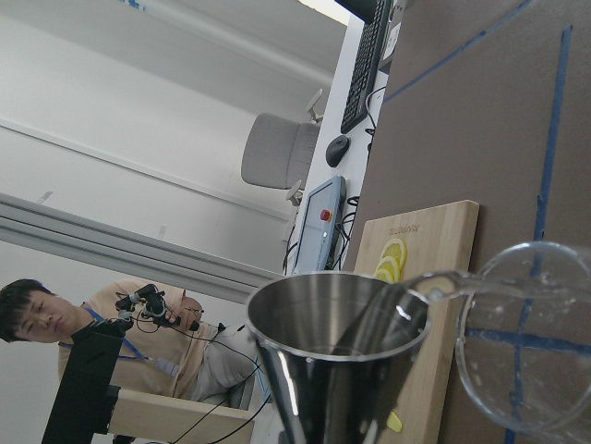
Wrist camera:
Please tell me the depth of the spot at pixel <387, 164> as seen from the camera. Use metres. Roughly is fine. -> About 0.72 m from the camera.
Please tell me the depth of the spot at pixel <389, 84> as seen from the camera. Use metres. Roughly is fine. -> About 0.82 m from the camera.
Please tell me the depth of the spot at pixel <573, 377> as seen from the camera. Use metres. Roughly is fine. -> About 0.18 m from the camera.
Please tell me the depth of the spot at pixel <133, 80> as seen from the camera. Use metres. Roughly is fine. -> About 2.59 m from the camera.
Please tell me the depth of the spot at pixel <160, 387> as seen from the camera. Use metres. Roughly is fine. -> About 1.66 m from the camera.
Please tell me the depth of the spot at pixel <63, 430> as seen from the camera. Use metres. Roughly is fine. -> About 1.12 m from the camera.
